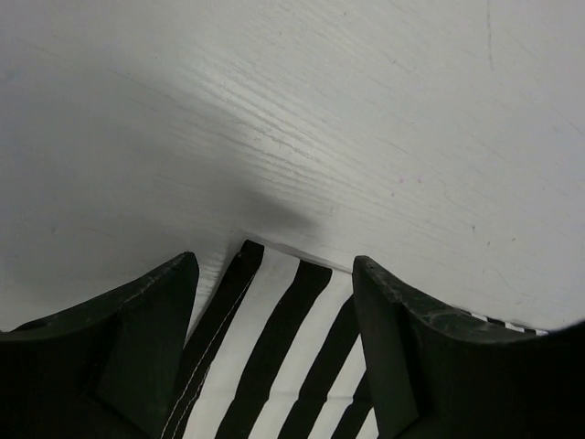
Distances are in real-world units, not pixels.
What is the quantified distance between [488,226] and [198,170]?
16.7 cm

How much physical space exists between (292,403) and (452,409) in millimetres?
158

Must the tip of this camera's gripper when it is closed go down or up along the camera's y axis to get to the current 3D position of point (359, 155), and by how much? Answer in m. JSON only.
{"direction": "up", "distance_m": 0.047}

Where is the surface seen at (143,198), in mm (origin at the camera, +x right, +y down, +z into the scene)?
(-54, -10, 137)

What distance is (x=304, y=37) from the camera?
5.37 inches

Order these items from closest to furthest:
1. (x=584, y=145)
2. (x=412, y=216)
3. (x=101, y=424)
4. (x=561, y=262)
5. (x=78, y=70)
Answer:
(x=101, y=424)
(x=78, y=70)
(x=412, y=216)
(x=584, y=145)
(x=561, y=262)

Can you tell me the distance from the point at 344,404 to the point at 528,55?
215 millimetres

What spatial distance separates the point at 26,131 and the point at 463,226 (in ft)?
0.675

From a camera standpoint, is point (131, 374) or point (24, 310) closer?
point (131, 374)

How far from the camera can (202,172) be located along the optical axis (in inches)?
5.56

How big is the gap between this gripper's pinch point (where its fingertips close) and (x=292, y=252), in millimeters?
21

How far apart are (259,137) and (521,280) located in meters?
0.204

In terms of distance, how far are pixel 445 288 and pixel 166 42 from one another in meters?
0.192

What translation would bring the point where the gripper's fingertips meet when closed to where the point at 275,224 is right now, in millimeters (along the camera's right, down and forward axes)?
(1, -16, 10)

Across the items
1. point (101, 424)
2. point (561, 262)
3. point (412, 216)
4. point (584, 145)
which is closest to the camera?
point (101, 424)

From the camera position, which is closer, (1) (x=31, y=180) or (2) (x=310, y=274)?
(1) (x=31, y=180)

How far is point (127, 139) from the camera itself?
128 mm

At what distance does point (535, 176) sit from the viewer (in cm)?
20.6

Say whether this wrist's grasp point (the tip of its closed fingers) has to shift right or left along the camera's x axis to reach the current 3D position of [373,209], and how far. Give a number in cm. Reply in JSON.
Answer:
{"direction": "right", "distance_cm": 4.8}

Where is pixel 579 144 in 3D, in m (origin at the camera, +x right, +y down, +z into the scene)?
(0.173, -0.046, 0.209)

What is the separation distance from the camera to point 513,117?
7.29 inches

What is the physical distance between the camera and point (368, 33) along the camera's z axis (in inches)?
5.68

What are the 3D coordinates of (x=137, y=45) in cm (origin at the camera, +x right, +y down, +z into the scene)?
(-5.0, -6.0, 11.9)

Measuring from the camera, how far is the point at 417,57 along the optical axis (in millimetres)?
155

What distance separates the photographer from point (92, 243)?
136 mm

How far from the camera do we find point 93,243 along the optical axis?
136mm

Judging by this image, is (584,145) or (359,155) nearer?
(359,155)
